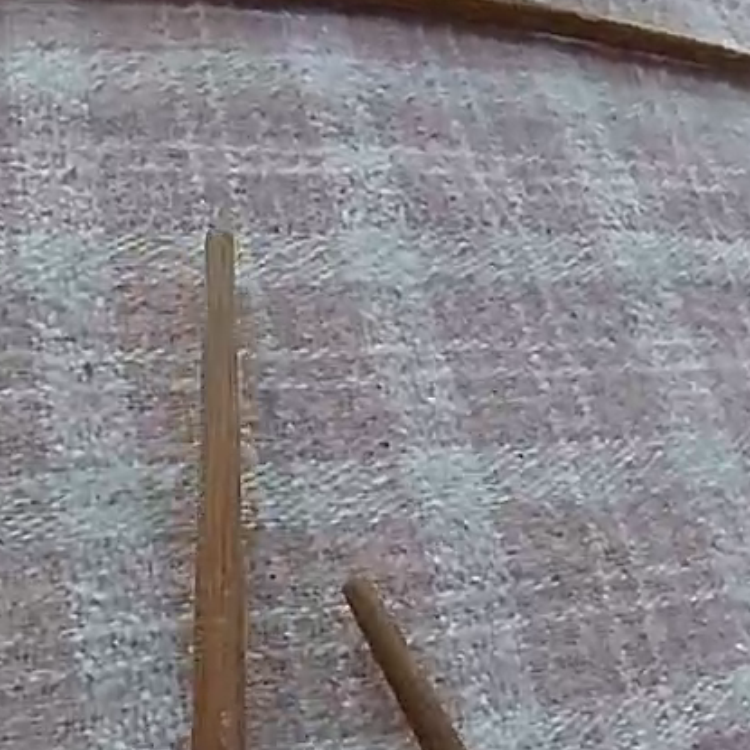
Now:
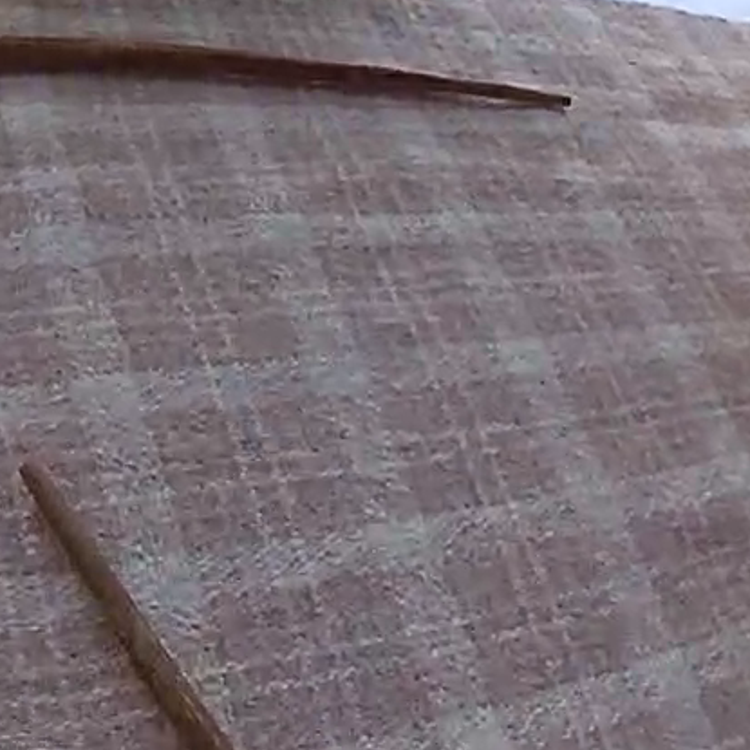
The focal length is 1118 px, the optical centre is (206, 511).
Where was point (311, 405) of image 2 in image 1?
[681, 501]
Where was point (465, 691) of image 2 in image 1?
out of view
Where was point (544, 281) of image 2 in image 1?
out of view
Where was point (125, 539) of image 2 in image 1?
[467, 687]
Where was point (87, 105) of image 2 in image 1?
[395, 62]
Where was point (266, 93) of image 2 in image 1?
[601, 65]
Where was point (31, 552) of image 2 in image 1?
[349, 705]
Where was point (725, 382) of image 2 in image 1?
out of view
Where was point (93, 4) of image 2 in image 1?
out of view
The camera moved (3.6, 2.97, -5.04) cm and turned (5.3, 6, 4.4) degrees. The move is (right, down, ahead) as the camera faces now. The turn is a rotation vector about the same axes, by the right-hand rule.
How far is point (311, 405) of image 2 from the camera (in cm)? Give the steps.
In image 1: (681, 501)
Lens distortion: too large to triangulate
Estimated depth: about 22.0 cm
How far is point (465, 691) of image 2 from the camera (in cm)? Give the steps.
In image 1: out of view, so can't triangulate
Estimated depth: about 19.7 cm
